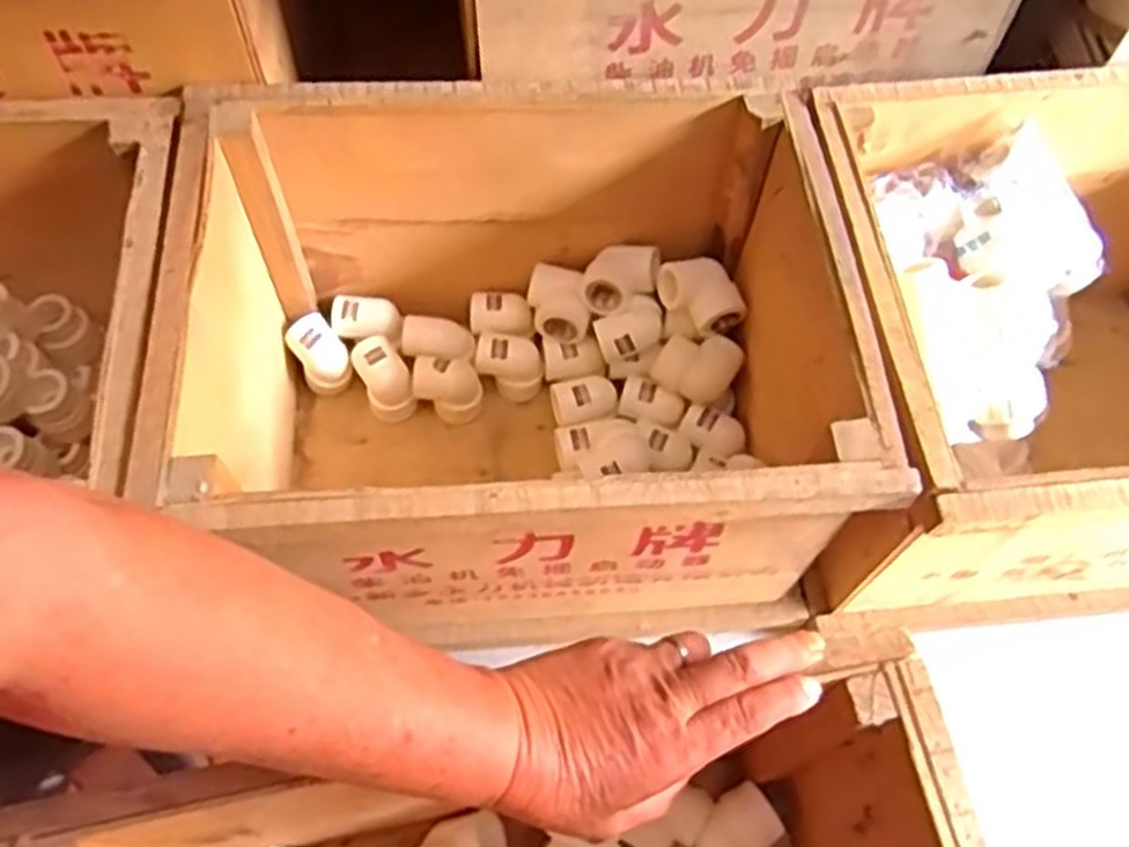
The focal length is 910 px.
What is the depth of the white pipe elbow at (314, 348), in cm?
74.8
